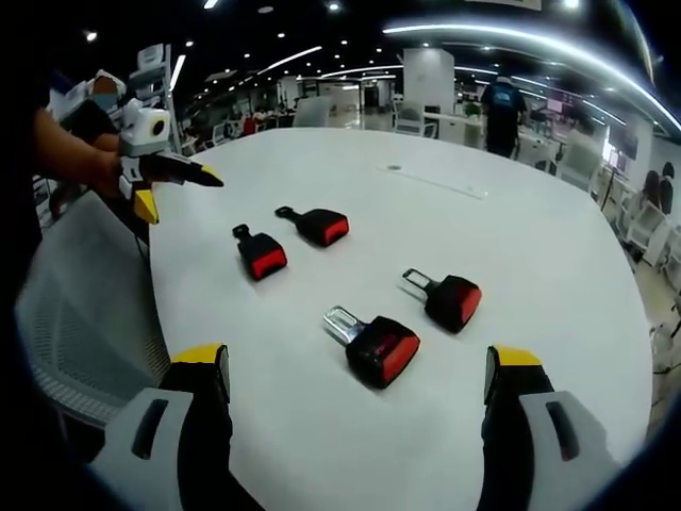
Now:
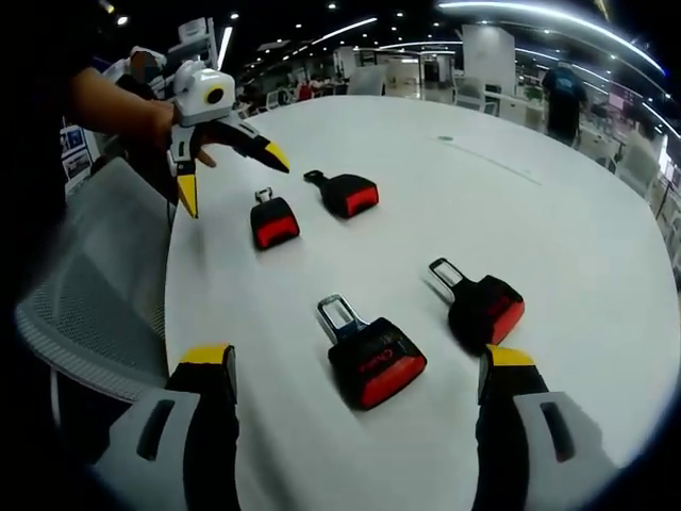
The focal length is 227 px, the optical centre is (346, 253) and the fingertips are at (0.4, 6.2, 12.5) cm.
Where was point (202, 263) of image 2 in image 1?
[198, 296]
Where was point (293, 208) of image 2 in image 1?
[280, 242]
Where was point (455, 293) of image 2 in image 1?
[427, 292]
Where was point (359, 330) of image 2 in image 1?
[362, 329]
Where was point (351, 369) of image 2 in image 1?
[365, 359]
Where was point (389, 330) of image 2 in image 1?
[389, 322]
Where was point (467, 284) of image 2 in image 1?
[434, 284]
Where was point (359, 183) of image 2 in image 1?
[332, 217]
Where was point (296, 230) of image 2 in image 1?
[284, 261]
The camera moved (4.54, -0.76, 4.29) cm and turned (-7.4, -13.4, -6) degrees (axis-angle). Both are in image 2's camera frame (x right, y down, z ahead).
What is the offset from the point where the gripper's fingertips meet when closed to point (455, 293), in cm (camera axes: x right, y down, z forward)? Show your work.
Match in image 1: (427, 292)
Lens distortion: too large to triangulate
Estimated depth ≈ 15.4 cm
Right of the camera ≈ 8.2 cm
Down from the camera ≈ 2.9 cm
Offset = (right, down, depth) − fingertips = (8.2, 2.9, 15.4) − (0.4, 6.2, 12.5) = (7.8, -3.3, 2.9) cm
Would closing now pinch that exact spot? no
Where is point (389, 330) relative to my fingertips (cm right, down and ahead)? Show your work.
Match in image 1: (389, 322)
Lens distortion: small
With the camera's turn undone = (389, 322) rotated by (7.4, 13.4, 6) degrees = (439, 302)
Disparity in x = 439 − 389 = 50 px
Pixels from centre = 439 − 346 = 93 px
Depth = (focal length × move right − pixels from centre × move ahead) / disparity = (227 × 4.54 − 93 × 4.29) / 50 = (1030.58 − 398.97) / 50 = 631.61 / 50 = 12.6 cm
Right of the camera ≈ 2.5 cm
Down from the camera ≈ 4.5 cm
Offset = (right, down, depth) − fingertips = (2.5, 4.5, 12.6) − (0.4, 6.2, 12.5) = (2.1, -1.7, 0.1) cm
Would closing now pinch that exact spot? maybe
